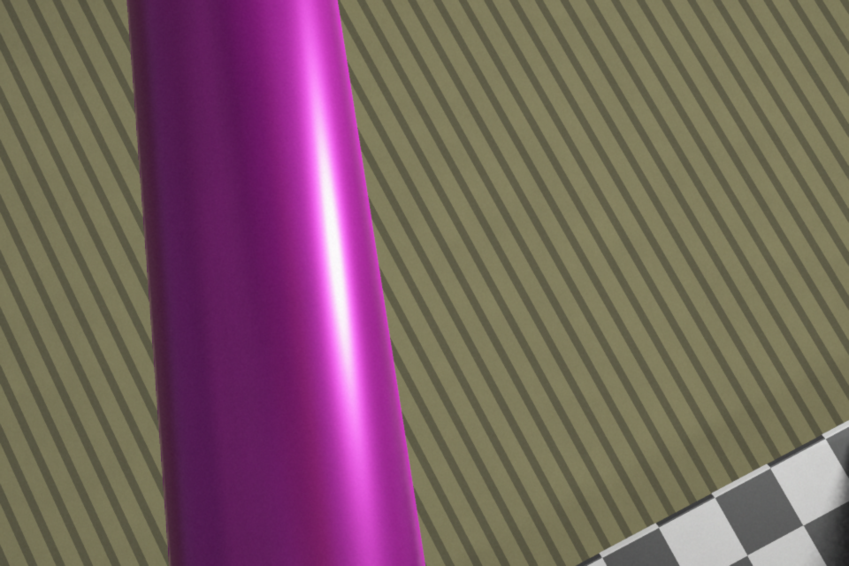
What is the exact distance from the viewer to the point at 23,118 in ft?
5.64

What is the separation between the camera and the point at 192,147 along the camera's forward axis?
0.34 meters

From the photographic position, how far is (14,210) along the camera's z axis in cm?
169.2

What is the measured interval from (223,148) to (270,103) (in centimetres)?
1.5

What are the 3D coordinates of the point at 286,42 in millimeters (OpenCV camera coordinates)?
(-30, -53, 352)

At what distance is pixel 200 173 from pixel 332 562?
90mm

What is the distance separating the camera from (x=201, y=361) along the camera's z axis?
316 millimetres

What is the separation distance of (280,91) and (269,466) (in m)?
0.09

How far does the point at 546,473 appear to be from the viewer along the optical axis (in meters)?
1.62

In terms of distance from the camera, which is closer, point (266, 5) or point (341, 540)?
point (341, 540)

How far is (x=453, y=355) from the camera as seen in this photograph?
5.419 feet

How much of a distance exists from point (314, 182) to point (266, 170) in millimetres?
10

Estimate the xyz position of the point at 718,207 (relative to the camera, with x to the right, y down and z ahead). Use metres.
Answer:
(0.310, -0.080, 1.691)

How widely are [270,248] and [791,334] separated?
1396 mm

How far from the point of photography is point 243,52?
0.35 metres

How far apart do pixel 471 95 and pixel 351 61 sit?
13.6 cm

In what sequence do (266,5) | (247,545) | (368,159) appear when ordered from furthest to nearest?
(368,159), (266,5), (247,545)

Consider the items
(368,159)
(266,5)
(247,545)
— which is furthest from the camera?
(368,159)

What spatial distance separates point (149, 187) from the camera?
0.34 m

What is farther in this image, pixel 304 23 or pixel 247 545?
pixel 304 23

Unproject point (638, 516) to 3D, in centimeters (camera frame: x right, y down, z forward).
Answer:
(21.5, 23.4, 161.0)

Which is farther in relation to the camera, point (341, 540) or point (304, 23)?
point (304, 23)

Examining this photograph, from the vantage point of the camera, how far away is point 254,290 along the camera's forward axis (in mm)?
319
